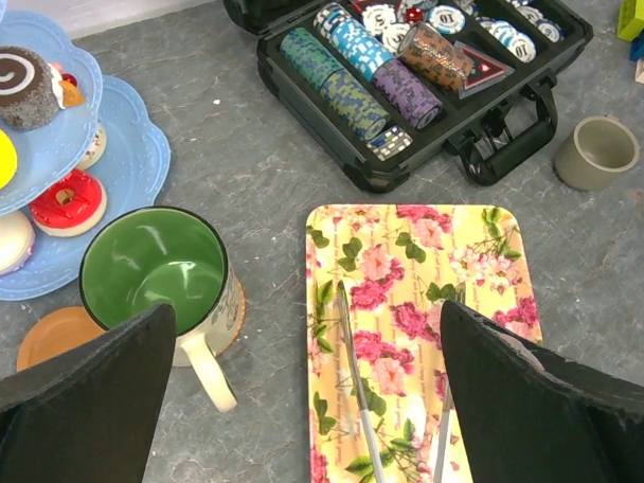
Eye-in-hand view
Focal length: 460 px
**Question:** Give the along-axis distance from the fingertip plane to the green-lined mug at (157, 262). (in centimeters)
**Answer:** about 17.1 cm

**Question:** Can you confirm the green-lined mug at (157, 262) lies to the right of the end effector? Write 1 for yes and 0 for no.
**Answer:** 0

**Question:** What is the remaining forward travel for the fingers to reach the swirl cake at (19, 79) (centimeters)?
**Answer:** about 24.3 cm

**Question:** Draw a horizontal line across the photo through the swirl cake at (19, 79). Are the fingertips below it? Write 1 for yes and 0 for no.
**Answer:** 1

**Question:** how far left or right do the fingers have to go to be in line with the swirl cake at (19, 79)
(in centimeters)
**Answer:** left 21.8 cm

